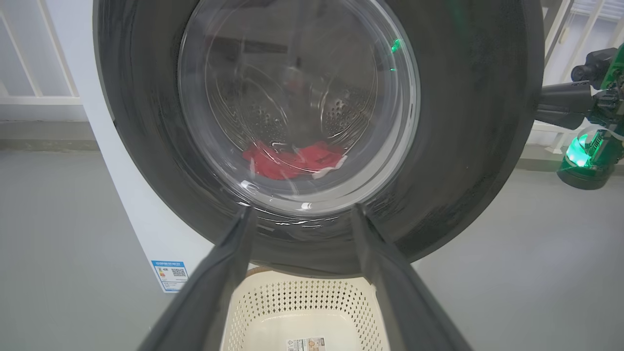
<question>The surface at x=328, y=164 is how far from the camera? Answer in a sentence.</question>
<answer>The surface at x=328, y=164 sits about 41.2 centimetres away.</answer>
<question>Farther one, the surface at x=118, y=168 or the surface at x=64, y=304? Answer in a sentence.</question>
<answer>The surface at x=64, y=304, it's more distant.</answer>
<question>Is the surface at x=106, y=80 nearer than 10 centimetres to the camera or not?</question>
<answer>No</answer>
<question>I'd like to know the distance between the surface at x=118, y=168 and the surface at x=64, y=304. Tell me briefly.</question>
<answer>Around 43.5 centimetres.</answer>
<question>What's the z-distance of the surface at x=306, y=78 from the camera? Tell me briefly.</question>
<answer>Maybe 34.1 centimetres.</answer>
